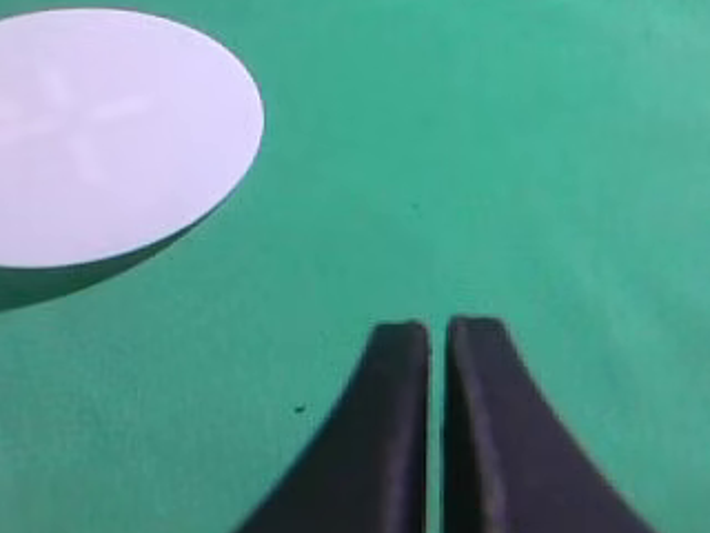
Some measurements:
Could you work out how far sideways the hand needs to shift to line up with the white round plate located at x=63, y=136?
[1] left: 11cm [2] right: 11cm
Answer: [1]
Give me the depth of the white round plate.
[1] 34cm [2] 8cm [3] 16cm
Answer: [1]
